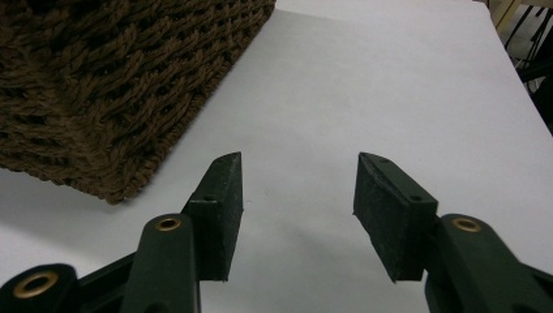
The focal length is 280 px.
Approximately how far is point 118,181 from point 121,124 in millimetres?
26

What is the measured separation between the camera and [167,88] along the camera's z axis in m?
0.148

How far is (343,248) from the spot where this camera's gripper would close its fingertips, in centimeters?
4.3

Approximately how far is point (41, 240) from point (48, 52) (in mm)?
86

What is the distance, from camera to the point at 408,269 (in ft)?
0.240

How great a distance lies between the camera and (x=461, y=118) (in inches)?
7.52

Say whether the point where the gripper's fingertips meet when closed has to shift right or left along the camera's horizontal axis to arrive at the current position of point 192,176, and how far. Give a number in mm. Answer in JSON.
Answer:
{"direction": "left", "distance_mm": 53}

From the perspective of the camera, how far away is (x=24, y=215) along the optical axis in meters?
0.131

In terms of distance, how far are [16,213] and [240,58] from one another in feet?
0.566

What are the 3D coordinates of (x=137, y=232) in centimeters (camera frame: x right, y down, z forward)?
(-6.3, 3.5, 12.8)

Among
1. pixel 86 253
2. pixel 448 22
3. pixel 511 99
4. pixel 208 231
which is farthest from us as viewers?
pixel 448 22

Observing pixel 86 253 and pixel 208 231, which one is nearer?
pixel 208 231

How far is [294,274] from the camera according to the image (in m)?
0.118

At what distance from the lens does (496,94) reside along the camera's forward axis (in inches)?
8.31

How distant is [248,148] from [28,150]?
10.2cm

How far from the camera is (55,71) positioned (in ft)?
0.284

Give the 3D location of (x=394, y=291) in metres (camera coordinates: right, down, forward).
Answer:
(0.048, 0.055, 0.115)

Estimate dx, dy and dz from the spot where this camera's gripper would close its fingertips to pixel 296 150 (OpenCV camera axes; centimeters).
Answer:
(0.3, -1.0, 5.3)

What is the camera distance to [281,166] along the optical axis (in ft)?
0.514

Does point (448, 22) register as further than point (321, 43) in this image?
Yes

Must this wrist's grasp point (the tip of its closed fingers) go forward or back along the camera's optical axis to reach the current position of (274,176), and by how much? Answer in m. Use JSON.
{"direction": "forward", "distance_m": 0.040}

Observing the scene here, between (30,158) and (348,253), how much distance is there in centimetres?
14.9

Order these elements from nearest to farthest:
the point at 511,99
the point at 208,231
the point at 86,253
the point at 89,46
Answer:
the point at 208,231, the point at 89,46, the point at 86,253, the point at 511,99

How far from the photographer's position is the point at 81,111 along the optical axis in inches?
3.90

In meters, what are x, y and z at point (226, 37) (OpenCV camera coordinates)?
(-0.035, -0.084, 0.198)

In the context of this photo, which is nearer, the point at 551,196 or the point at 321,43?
the point at 551,196

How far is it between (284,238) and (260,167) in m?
0.043
